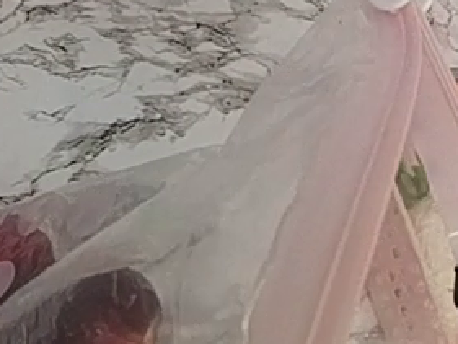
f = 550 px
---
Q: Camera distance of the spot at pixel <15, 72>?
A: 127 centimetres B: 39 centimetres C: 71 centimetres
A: B
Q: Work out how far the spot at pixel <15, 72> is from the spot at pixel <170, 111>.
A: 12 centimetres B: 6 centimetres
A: A
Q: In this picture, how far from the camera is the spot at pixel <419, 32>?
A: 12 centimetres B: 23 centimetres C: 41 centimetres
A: A
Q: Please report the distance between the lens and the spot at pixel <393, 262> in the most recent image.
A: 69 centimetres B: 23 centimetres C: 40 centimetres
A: C
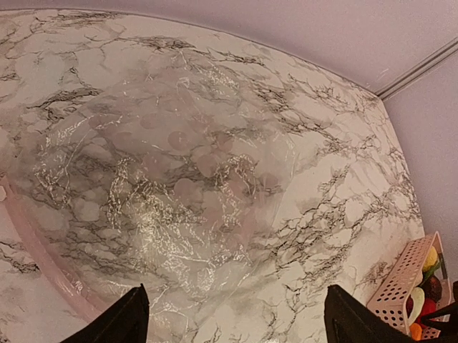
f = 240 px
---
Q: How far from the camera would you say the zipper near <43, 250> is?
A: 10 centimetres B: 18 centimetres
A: B
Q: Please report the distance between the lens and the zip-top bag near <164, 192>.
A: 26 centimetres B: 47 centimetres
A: A
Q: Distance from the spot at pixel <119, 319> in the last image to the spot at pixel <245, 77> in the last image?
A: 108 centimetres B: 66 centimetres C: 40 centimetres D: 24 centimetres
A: C
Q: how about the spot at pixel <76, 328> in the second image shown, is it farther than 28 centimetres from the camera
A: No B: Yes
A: A
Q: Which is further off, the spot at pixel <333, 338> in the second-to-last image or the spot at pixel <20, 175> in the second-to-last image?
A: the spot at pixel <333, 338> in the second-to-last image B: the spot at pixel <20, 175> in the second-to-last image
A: B
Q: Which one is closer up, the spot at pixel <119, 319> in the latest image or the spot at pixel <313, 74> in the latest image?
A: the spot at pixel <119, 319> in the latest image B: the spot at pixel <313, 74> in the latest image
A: A
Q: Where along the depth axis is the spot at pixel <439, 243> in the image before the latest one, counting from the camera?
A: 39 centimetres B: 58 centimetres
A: A
